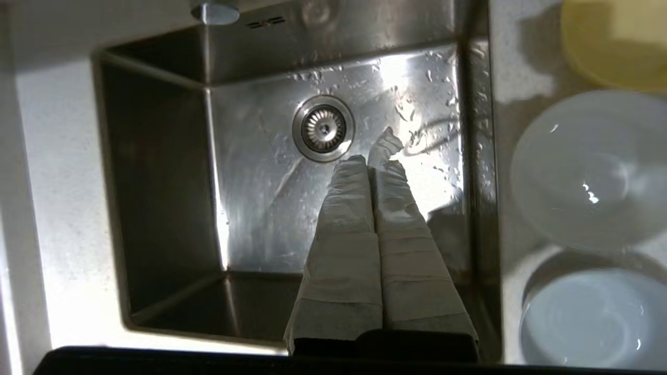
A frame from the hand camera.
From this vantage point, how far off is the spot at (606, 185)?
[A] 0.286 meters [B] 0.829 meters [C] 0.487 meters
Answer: [A] 0.286 meters
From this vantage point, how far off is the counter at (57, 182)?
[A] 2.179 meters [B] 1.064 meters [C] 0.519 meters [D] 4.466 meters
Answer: [C] 0.519 meters
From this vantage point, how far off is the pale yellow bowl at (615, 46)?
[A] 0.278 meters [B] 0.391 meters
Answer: [A] 0.278 meters
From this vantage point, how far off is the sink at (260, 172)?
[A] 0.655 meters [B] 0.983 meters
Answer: [A] 0.655 meters
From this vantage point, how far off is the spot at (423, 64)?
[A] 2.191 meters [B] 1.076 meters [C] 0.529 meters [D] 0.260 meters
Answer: [C] 0.529 meters
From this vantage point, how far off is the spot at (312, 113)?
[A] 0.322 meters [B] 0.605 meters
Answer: [B] 0.605 meters
